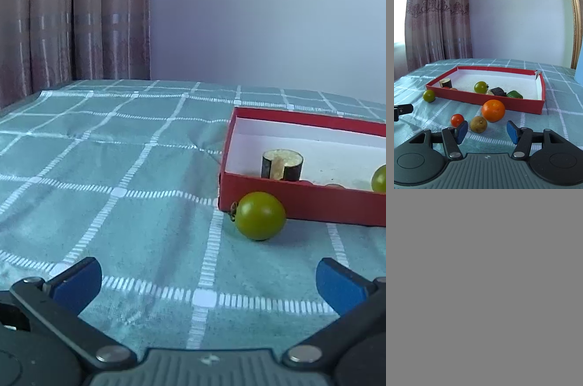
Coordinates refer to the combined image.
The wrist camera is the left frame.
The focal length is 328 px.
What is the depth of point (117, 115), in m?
0.465
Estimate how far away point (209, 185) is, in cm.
29.5
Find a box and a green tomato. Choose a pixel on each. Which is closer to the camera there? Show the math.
Box: pixel (359, 211), depth ~ 23.9 cm
Green tomato: pixel (259, 215), depth ~ 21.7 cm
Depths: 21.7 < 23.9
Closer: green tomato
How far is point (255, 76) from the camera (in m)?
1.224
